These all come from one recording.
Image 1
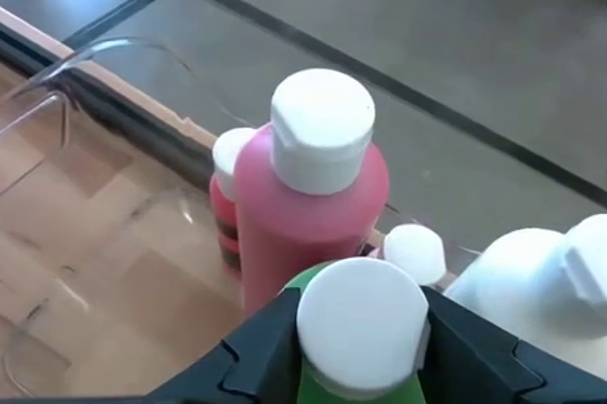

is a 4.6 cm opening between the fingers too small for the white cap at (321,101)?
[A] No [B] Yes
[A] No
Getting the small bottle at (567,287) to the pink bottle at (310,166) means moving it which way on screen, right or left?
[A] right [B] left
[B] left
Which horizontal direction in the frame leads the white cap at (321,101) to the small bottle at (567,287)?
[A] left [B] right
[B] right
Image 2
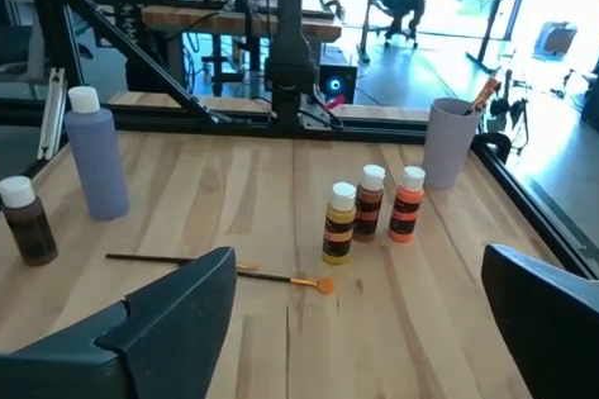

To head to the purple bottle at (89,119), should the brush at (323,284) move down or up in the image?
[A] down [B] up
[B] up
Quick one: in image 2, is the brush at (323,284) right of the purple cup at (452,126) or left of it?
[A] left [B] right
[A] left
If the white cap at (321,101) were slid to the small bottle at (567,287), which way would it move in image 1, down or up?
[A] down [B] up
[A] down
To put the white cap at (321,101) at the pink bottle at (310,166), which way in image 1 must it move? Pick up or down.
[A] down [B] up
[A] down
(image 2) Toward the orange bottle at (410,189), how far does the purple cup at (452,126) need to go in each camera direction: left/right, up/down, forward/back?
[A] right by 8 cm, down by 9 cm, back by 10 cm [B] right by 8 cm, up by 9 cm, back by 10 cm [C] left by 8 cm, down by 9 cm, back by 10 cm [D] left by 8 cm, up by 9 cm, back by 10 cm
[C] left by 8 cm, down by 9 cm, back by 10 cm
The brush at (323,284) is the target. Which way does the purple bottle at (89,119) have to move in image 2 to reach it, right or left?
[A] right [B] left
[A] right
